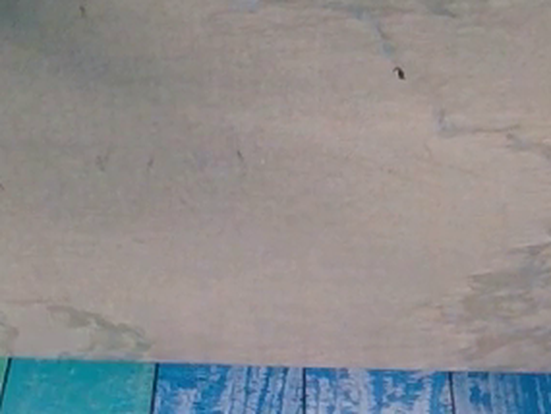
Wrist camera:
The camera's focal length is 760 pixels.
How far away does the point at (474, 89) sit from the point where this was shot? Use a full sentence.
The range from the camera to the point at (474, 89) is 27.8 cm.
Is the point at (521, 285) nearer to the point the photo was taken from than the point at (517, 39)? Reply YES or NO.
NO.
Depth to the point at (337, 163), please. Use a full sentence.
From the look of it, the point at (337, 163) is 31.4 cm from the camera.
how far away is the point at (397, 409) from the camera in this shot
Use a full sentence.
From the viewpoint of this photo, the point at (397, 409) is 47.8 cm away.
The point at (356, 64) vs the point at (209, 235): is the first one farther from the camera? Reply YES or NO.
NO.
